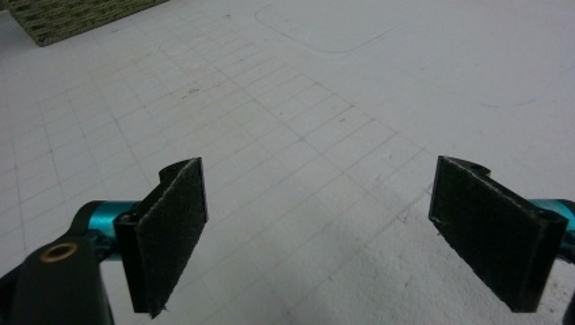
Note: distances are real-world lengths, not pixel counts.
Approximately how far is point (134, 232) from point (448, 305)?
12.4 cm

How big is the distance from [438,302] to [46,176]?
244mm

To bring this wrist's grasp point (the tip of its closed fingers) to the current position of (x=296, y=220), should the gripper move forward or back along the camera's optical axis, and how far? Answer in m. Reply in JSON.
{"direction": "forward", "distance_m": 0.043}

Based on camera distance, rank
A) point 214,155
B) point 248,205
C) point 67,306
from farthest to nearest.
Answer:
1. point 214,155
2. point 248,205
3. point 67,306

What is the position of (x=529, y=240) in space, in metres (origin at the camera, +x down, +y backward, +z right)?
(0.017, -0.065, 0.054)

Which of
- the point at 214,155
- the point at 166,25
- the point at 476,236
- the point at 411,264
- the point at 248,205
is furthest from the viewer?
the point at 166,25

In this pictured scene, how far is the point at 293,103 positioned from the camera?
220mm

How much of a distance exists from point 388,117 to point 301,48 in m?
0.12

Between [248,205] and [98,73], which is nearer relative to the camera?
[248,205]

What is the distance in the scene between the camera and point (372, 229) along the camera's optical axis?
0.484ft

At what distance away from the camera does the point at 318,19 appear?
307 mm

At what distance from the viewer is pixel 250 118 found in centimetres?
21.5

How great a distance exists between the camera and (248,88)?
23.9cm

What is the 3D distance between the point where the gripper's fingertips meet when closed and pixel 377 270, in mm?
58

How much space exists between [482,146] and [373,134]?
63mm

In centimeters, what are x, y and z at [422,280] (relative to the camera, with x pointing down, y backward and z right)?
(5.2, -12.9, 5.9)

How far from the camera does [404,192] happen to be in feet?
0.52

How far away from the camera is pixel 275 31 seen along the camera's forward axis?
29.9cm

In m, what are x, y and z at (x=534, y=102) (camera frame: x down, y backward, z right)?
(-0.040, -0.193, 0.164)

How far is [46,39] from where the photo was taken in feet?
1.10

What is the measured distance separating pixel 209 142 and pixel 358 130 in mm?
101

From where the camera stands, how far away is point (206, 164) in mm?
189

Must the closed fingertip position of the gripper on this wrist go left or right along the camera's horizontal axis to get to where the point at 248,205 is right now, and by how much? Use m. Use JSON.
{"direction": "left", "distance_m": 0.030}

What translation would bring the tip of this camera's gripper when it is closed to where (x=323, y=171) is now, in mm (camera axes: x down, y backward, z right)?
(-1, -63, 13)

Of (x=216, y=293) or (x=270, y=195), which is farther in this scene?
(x=270, y=195)

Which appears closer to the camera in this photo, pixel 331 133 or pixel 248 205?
pixel 248 205

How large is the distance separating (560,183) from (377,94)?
11.7 centimetres
